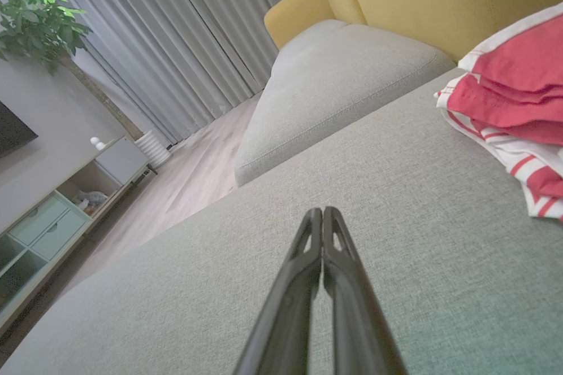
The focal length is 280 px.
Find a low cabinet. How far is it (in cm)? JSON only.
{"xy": [43, 222], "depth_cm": 176.1}
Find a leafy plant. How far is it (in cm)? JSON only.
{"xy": [37, 19], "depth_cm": 225.7}
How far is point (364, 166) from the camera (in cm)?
27.9
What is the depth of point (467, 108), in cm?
20.5
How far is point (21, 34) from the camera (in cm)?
226.7
